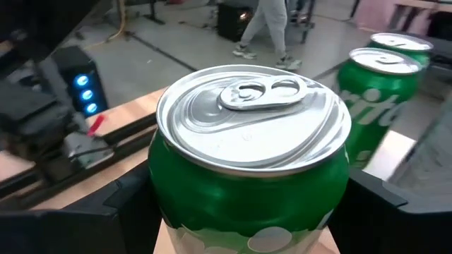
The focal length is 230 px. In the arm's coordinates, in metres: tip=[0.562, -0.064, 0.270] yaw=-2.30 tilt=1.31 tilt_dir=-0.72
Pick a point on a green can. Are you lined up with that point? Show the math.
Green can: at (251, 162)
Going straight down, the gripper lands at: (246, 163)
Error right in the image ≈ -0.004 m
Error up in the image ≈ -0.038 m
Image right, in the arm's axes = (cos(yaw), sin(yaw)) = (cos(-2.30), sin(-2.30)) = (-0.666, -0.746)
Image up, in the arm's axes = (-sin(yaw), cos(yaw)) = (0.746, -0.666)
Move = error right × image right + error up × image up = -0.004 × (-0.666, -0.746) + (-0.038) × (0.746, -0.666) = (-0.026, 0.028) m
Target = tip + move = (0.562, -0.064) + (-0.026, 0.028) = (0.536, -0.036) m
Length of the move = √((-0.026)² + 0.028²) = 0.038 m
Lined up (within 0.02 m)? 0.038 ≥ 0.02, so no
